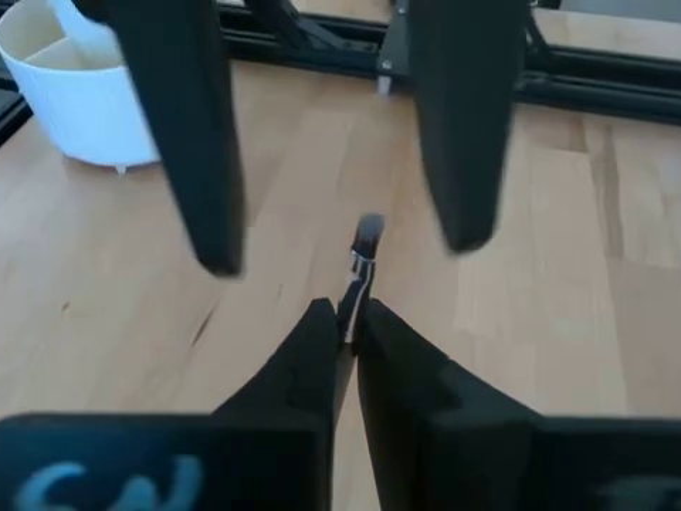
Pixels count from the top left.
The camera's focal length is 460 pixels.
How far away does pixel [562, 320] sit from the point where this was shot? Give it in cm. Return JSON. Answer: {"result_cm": 29.1}
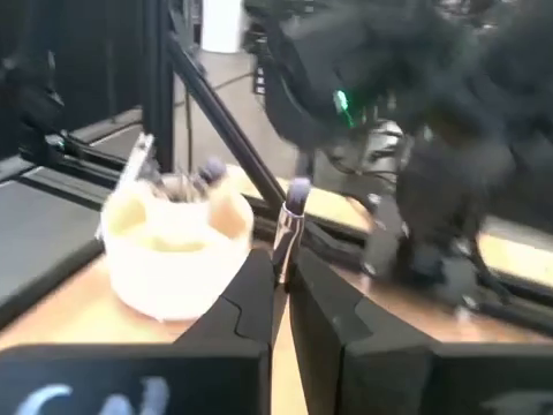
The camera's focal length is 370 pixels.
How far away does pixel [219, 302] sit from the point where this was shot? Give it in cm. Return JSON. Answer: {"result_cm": 7.1}
